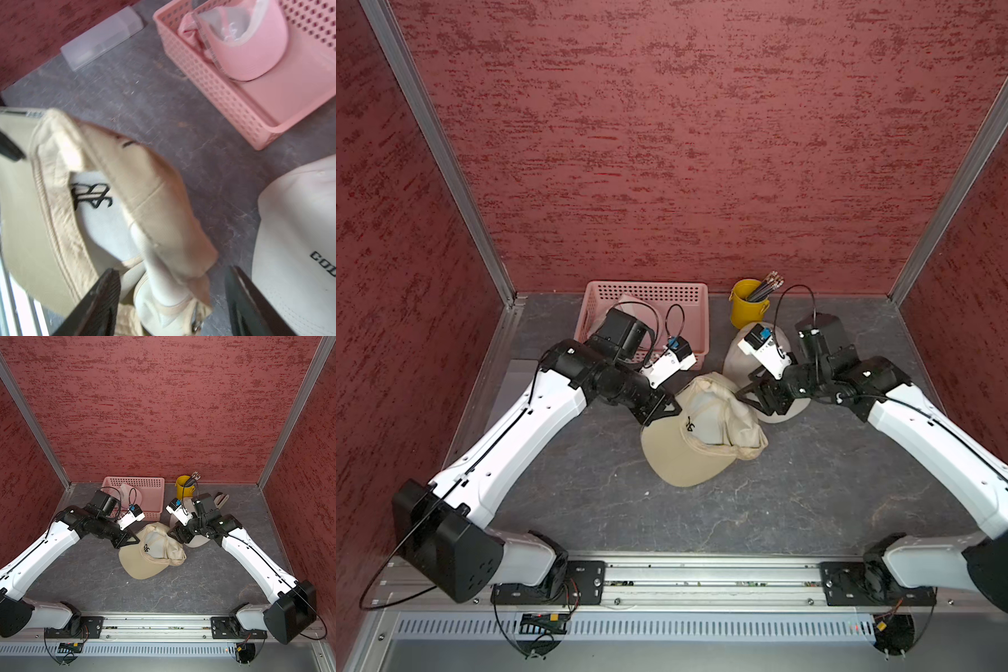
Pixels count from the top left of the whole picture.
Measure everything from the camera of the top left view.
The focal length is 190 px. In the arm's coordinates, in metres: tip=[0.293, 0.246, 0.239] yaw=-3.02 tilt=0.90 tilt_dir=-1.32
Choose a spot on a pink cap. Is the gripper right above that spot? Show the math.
Pink cap: pixel (250, 44)
Going straight down, the gripper lands at: (177, 275)
Offset right in the picture: about 0.134 m
Offset up in the picture: about 0.390 m
Picture right, in the arm's axes = (cos(yaw), sin(yaw)) = (cos(-3.02), sin(-3.02)) = (-0.993, -0.121)
Picture up, in the arm's axes = (-sin(yaw), cos(yaw)) = (0.121, -0.993)
Move = offset right * picture right + offset up * picture up = 0.134 * (-0.993, -0.121) + 0.390 * (0.121, -0.993) = (-0.086, -0.403) m
New position = tip + move = (0.293, 0.246) + (-0.086, -0.403) = (0.207, -0.157) m
Distance to move = sqrt((-0.086)^2 + (-0.403)^2) = 0.412 m
Lined up (within 0.02 m)? 0.412 >= 0.02, so no
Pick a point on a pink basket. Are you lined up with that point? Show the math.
Pink basket: pixel (226, 89)
Going straight down, the gripper lands at: (177, 275)
Offset right in the picture: about 0.066 m
Offset up in the picture: about 0.244 m
Picture right, in the arm's axes = (cos(yaw), sin(yaw)) = (cos(-3.02), sin(-3.02)) = (-0.993, -0.121)
Picture up, in the arm's axes = (-sin(yaw), cos(yaw)) = (0.121, -0.993)
Move = offset right * picture right + offset up * picture up = 0.066 * (-0.993, -0.121) + 0.244 * (0.121, -0.993) = (-0.036, -0.250) m
New position = tip + move = (0.293, 0.246) + (-0.036, -0.250) = (0.257, -0.004) m
Distance to move = sqrt((-0.036)^2 + (-0.250)^2) = 0.253 m
Lined up (within 0.02 m)? 0.253 >= 0.02, so no
